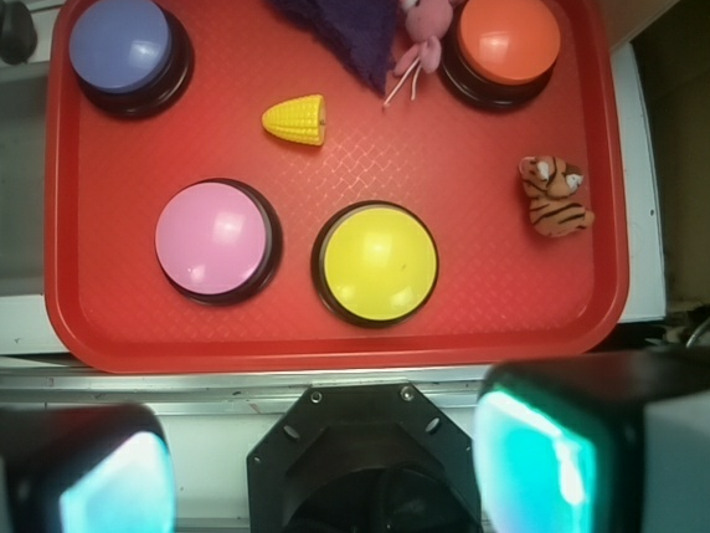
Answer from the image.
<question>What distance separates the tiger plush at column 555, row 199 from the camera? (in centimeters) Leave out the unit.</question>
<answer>26.8</answer>
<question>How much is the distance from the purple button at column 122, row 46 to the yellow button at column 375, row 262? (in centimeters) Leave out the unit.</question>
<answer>21.9</answer>
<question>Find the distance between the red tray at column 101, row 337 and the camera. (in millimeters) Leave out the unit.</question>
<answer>268</answer>
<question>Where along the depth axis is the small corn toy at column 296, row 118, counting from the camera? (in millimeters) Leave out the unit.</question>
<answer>263</answer>
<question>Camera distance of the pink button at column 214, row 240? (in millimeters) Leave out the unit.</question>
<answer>248</answer>
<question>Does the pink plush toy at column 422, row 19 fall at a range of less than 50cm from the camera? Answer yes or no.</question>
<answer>yes</answer>
